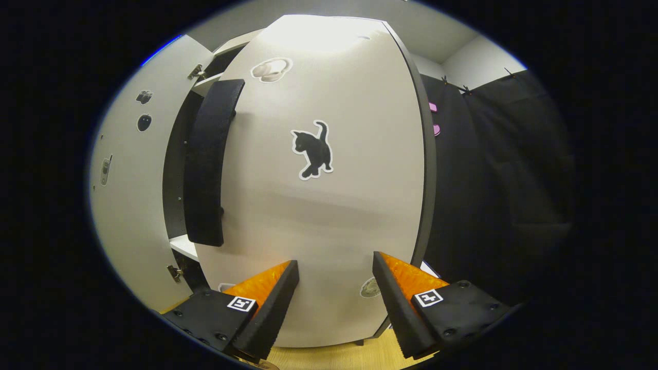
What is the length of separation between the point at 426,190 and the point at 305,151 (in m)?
0.141

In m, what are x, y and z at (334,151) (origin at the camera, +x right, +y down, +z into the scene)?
(0.005, -0.039, 0.144)

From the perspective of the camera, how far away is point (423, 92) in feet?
0.525

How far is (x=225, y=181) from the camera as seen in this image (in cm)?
12.3

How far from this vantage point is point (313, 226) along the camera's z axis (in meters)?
0.143

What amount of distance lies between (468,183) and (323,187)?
33.53 inches

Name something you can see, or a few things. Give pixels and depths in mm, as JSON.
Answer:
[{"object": "black cat sticker", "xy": [312, 150], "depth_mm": 140}]

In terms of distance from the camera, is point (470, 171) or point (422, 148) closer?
point (422, 148)

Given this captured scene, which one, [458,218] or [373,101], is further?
[458,218]

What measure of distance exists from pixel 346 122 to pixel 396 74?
12.5cm

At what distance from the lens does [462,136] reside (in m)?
0.629

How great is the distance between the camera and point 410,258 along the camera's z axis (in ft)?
0.555

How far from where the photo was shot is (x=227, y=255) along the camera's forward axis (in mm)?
126

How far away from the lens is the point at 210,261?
12.1 centimetres

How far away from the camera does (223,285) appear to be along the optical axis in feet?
0.406

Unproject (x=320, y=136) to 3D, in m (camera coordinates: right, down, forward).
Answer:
(-0.009, -0.054, 0.140)

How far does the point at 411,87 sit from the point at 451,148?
68.9cm

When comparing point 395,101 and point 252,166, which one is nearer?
point 252,166
